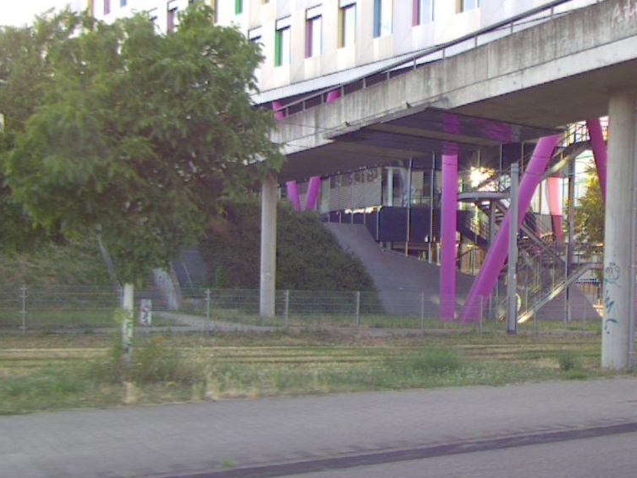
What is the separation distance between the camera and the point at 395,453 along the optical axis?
8.16 metres

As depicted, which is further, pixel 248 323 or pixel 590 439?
pixel 248 323

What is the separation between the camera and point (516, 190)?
114 feet

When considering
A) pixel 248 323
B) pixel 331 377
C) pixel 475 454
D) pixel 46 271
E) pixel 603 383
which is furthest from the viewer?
pixel 46 271

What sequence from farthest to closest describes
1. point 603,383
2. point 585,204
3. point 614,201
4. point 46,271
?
1. point 585,204
2. point 46,271
3. point 614,201
4. point 603,383

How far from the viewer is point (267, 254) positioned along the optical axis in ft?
111

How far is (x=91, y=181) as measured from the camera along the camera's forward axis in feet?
36.3

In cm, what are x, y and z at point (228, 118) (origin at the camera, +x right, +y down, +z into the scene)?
(-140, -182, 1339)

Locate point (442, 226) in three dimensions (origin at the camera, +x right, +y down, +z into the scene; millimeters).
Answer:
(5762, -538, 37963)

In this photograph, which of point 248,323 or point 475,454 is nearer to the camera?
point 475,454

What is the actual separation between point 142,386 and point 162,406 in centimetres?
153

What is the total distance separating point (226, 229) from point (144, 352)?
2809cm

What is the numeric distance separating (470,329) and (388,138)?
768 cm

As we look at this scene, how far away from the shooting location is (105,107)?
36.5ft

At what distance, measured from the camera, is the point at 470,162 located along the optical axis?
152 ft

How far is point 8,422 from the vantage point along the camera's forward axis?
28.5 feet

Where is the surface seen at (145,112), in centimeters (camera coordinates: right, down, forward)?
(-233, -164, 1153)

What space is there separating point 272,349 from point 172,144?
9.63 meters

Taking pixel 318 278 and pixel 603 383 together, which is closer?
pixel 603 383

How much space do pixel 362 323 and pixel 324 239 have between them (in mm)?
15970

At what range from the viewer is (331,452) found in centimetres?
783

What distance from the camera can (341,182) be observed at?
48644 millimetres

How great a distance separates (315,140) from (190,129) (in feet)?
49.8
